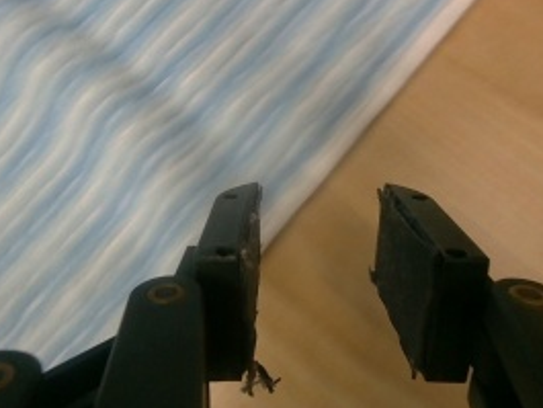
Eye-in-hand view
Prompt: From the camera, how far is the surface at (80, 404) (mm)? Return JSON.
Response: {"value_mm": 61}

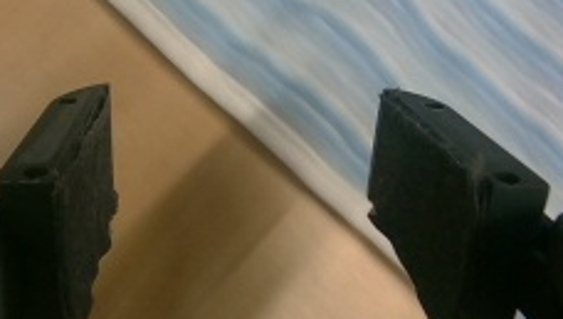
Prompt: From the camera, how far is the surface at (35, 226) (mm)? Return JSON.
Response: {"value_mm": 68}

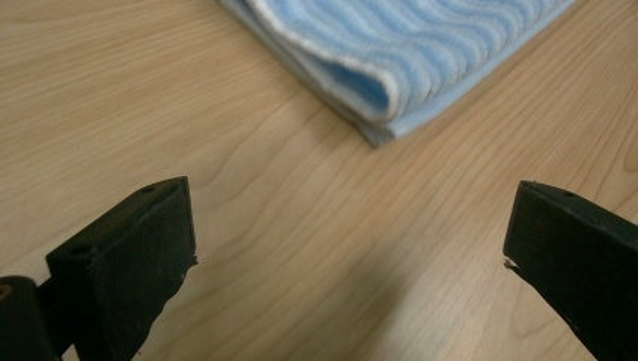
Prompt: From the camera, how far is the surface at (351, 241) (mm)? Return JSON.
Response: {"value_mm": 125}

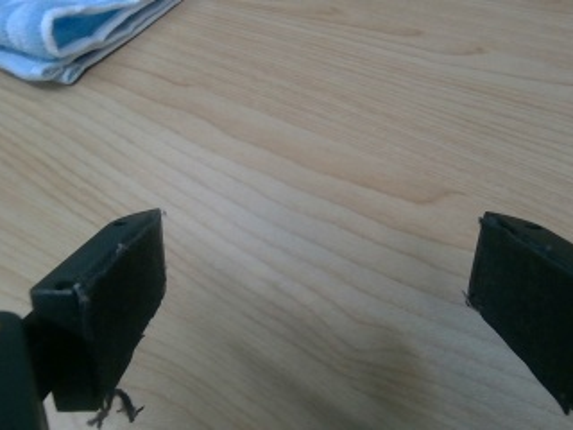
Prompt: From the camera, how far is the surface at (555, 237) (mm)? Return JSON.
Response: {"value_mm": 80}

